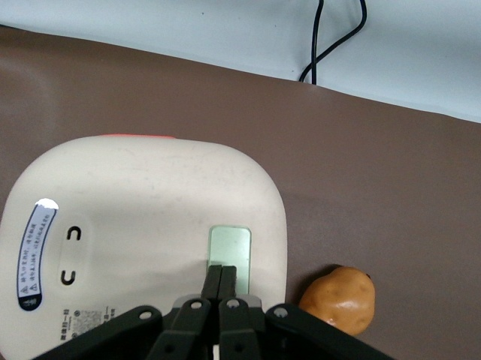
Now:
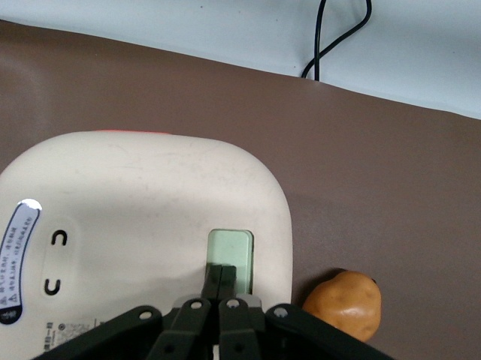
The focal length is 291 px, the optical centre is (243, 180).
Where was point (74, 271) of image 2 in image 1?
[88, 264]
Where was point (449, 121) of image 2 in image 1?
[441, 123]
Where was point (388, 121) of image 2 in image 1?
[382, 122]
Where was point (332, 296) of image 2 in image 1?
[328, 290]
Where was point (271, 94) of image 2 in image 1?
[270, 97]
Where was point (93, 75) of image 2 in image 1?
[99, 80]
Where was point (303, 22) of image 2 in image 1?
[300, 28]
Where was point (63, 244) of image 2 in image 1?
[77, 239]
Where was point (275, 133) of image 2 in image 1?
[273, 134]
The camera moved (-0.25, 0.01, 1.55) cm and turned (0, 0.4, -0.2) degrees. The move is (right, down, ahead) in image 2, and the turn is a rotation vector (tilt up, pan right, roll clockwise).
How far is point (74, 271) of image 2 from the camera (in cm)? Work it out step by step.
In image 1: (88, 264)
Lens distortion: small
Without the rotation = (88, 264) rotated by (0, -0.4, 0.2) degrees = (85, 264)
Parallax in x = 85 - 74 = 11 px
Pixels from centre = 85 - 243 = -158 px
Depth = (focal length × move right - pixels from centre × move ahead) / parallax = (291 × (-0.25) - (-158) × 1.55) / 11 = (-72.75 - (-244.9)) / 11 = 172.15 / 11 = 15.7 cm
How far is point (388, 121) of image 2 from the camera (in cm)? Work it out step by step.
In image 1: (382, 122)
Lens distortion: small
Without the rotation = (382, 122) rotated by (0, -0.4, 0.2) degrees = (380, 123)
Parallax in x = 380 - 388 = -8 px, too small to triangulate
Estimated depth ≈ 38.5 cm
